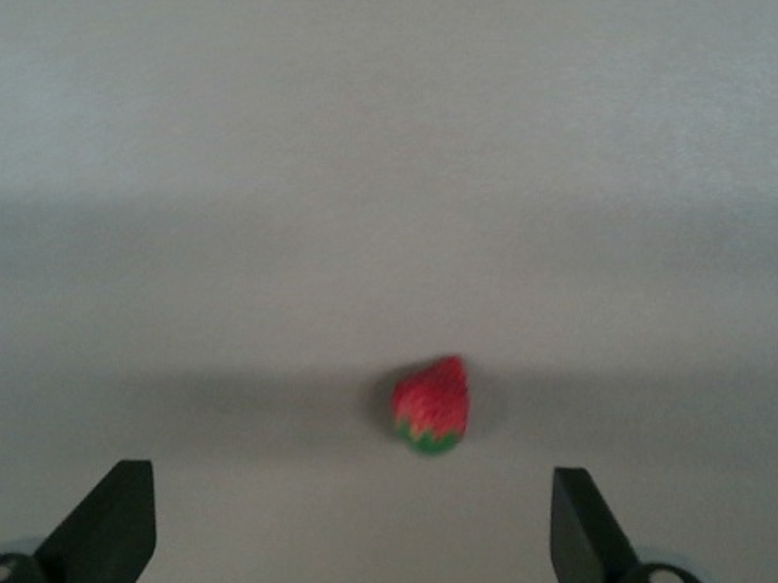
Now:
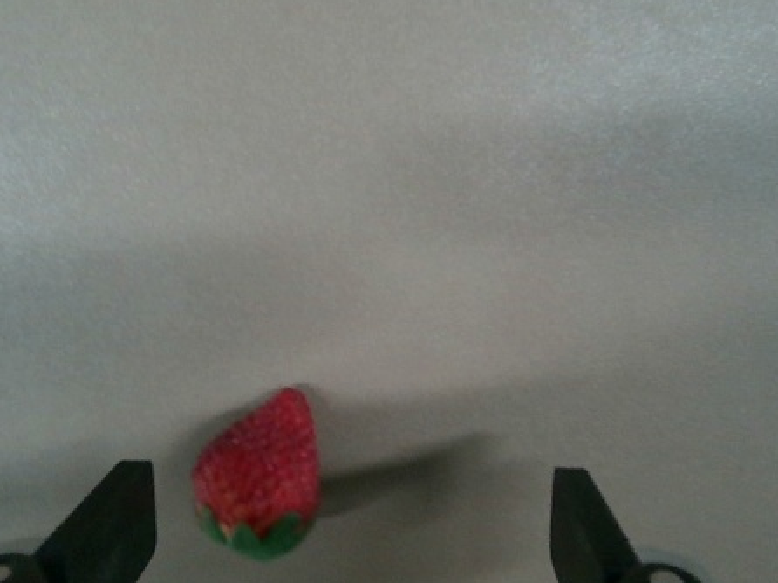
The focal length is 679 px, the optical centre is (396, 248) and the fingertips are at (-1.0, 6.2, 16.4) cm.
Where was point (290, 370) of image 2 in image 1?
[452, 345]
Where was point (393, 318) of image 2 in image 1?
[524, 322]
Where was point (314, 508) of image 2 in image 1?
[462, 432]
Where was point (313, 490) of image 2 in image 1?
[465, 420]
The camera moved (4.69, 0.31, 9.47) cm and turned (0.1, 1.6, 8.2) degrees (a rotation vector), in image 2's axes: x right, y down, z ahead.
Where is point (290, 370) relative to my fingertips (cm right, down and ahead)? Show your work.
Same point in image 1: (452, 345)
Lens distortion: small
With the camera's turn undone = (452, 345) rotated by (-0.1, -1.6, -8.2) degrees = (446, 338)
Shift in x = 446 − 290 = 156 px
Pixels from centre = 446 − 396 = 50 px
Depth = (focal length × move right − pixels from centre × move ahead) ÷ shift = (679 × 4.69 − 50 × 9.47) ÷ 156 = (3184.51 − 473.5) ÷ 156 = 2711.01 ÷ 156 = 17.4 cm
Right of the camera = (x − centre x) × depth ÷ focal length = (290 − 396) × 17.4 ÷ 679 = -2.7 cm
Down from the camera = (y − centre y) × depth ÷ focal length = (370 − 248) × 17.4 ÷ 679 = 3.1 cm
Offset = (right, down, depth) − fingertips = (-2.7, 3.1, 17.4) − (-1.0, 6.2, 16.4) = (-1.7, -3.1, 1.0) cm
Between the fingers? no
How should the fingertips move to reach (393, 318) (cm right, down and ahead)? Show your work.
Same point in image 1: (524, 322)
Lens distortion: small
With the camera's turn undone = (524, 322) rotated by (-0.1, -1.6, -8.2) degrees = (514, 305)
Shift in x = 514 − 393 = 121 px
Pixels from centre = 514 − 396 = 118 px
Depth = (focal length × move right − pixels from centre × move ahead) ÷ shift = (679 × 4.69 − 118 × 9.47) ÷ 121 = (3184.51 − 1117.46) ÷ 121 = 2067.05 ÷ 121 = 17.1 cm
Right of the camera = (x − centre x) × depth ÷ focal length = (393 − 396) × 17.1 ÷ 679 = -0.1 cm
Down from the camera = (y − centre y) × depth ÷ focal length = (318 − 248) × 17.1 ÷ 679 = 1.8 cm
Offset = (right, down, depth) − fingertips = (-0.1, 1.8, 17.1) − (-1.0, 6.2, 16.4) = (0.9, -4.4, 0.7) cm
Between the fingers? no
